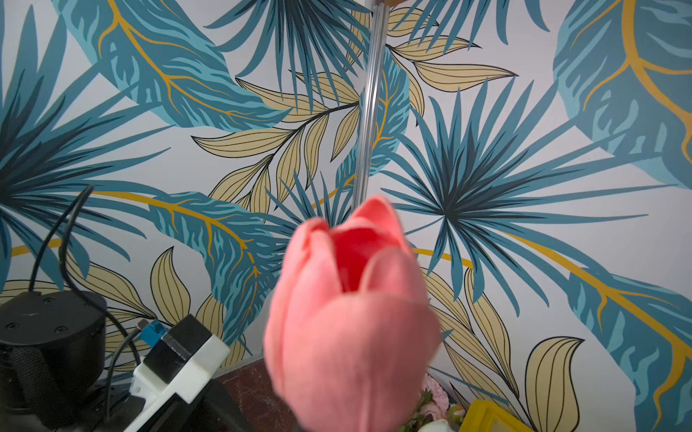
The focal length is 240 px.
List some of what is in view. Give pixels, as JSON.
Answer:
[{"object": "bloom", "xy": [352, 317]}]

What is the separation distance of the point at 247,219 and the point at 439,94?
56.1 centimetres

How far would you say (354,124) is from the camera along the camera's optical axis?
0.749 m

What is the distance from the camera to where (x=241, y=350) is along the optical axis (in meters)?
0.739

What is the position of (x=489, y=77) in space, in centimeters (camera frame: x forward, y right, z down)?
(49.7, 30.5, -25.7)

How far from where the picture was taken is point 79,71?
15.95 inches

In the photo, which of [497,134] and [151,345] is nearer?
[151,345]

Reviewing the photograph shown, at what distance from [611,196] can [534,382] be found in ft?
1.128

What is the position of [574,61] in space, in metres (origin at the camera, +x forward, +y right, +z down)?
(0.397, 0.383, -0.231)

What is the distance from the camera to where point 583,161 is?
1.302ft

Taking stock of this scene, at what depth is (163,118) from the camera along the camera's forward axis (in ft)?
1.584

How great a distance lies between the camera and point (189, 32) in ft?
1.535

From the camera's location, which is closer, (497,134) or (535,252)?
(535,252)

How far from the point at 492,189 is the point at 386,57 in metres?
0.459

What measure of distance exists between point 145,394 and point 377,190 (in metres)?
0.676

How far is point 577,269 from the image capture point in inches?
16.19

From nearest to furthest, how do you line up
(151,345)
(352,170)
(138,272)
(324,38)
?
(151,345), (138,272), (324,38), (352,170)

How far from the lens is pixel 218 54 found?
19.83 inches
